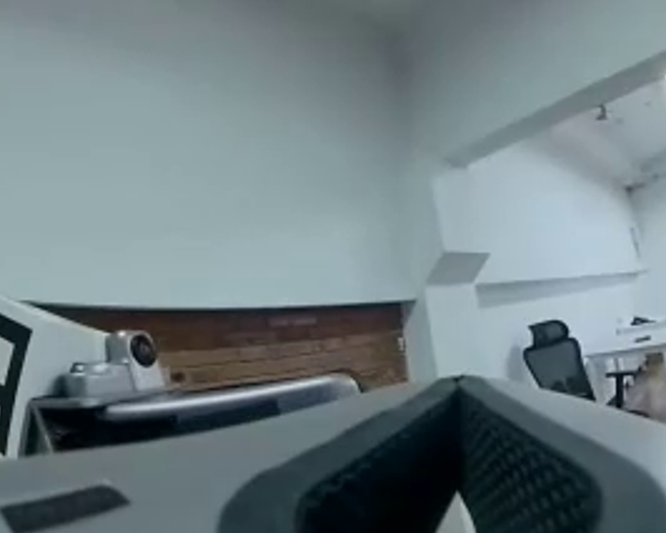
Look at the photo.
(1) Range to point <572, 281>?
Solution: 338.6 cm
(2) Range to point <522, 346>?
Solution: 258.9 cm
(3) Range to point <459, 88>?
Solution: 180.5 cm
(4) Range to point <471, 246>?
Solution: 187.9 cm
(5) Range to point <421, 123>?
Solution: 204.2 cm
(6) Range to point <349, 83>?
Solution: 192.1 cm
